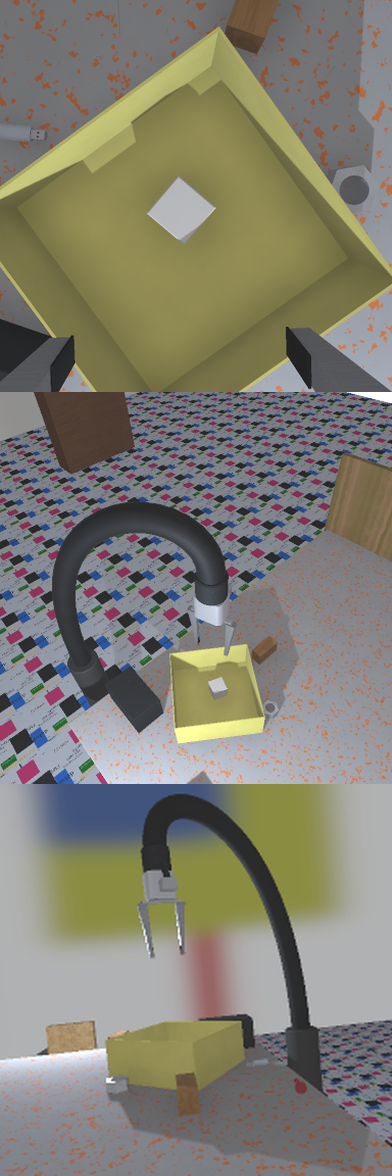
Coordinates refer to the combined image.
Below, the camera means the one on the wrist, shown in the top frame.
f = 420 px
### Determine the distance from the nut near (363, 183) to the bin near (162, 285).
~19.4 cm

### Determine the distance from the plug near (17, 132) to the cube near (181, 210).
~15.7 cm

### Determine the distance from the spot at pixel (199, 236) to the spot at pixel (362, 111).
~18.0 cm

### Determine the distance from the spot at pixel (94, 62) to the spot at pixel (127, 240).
~15.9 cm

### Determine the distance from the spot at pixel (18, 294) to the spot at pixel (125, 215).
~12.0 cm

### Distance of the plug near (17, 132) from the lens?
~35.9 cm

